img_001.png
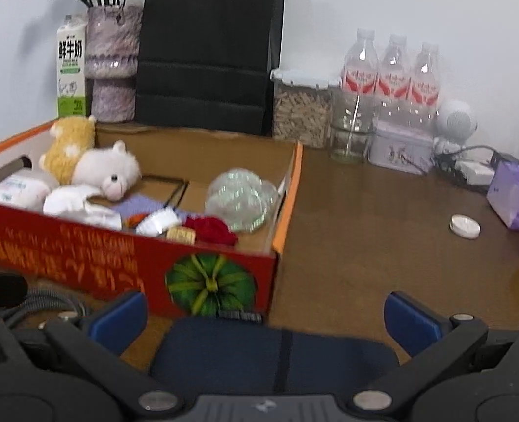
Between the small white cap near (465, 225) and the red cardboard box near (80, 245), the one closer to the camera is the red cardboard box.
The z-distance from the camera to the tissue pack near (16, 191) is 11.7 inches.
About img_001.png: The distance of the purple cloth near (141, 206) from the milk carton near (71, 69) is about 20.0 inches.
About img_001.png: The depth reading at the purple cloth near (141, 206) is 14.7 inches.
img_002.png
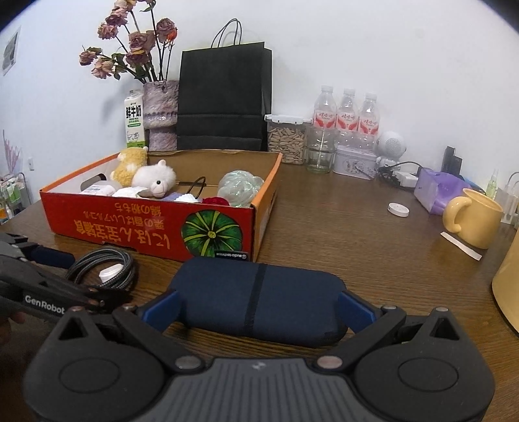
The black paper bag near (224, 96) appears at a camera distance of 21.9 inches.
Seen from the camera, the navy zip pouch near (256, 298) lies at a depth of 6.6 inches.
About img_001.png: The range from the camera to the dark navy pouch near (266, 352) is 7.5 inches.
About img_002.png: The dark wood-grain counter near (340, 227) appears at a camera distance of 12.8 inches.
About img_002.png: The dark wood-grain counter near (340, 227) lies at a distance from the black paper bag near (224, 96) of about 18.4 inches.
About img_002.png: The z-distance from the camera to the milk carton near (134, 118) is 25.5 inches.
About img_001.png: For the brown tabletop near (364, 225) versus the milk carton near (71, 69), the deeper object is the milk carton.
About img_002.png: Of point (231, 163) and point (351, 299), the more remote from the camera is point (231, 163).
